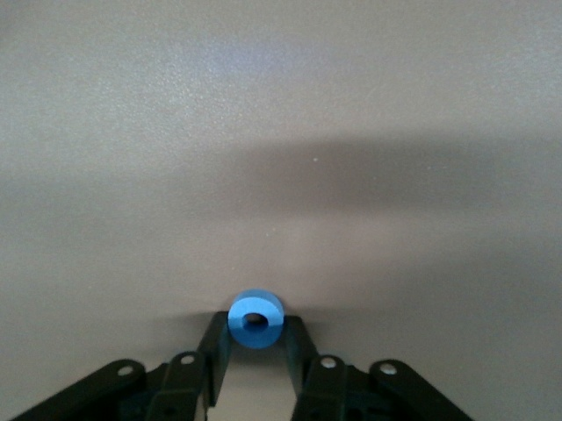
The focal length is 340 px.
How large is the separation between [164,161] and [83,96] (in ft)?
0.139

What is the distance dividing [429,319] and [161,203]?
0.128 meters

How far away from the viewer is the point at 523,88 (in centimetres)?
12.7

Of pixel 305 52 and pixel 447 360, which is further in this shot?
pixel 447 360

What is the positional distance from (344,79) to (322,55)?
1.2cm

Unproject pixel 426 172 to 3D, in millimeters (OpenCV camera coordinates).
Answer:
(57, -16, 136)

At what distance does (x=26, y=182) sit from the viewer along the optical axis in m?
0.149

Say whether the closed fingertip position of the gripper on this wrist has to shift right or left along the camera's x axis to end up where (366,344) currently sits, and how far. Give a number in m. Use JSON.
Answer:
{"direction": "right", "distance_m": 0.049}

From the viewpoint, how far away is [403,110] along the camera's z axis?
13.2cm

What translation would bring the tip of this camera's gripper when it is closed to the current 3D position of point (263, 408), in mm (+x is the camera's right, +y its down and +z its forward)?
(1, 36, 1)

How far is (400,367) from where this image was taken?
0.369 ft

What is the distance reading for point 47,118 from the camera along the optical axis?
0.143 meters

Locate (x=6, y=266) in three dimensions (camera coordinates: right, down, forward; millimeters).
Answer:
(-130, 26, 159)

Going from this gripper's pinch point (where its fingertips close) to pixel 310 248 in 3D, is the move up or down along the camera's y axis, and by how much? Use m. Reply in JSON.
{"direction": "up", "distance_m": 0.044}

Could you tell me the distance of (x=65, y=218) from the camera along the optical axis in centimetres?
15.2

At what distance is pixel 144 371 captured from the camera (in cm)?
11.4

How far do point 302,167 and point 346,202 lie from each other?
0.076ft

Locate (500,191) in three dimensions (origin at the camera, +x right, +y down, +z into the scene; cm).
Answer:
(8.7, -0.8, 13.5)

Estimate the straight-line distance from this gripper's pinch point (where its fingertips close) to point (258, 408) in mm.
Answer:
37

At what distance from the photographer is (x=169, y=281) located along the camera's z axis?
15.4 centimetres

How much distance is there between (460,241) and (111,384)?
0.138 metres

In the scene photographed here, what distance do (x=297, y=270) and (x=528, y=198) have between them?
0.098 m

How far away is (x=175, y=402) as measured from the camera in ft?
0.295
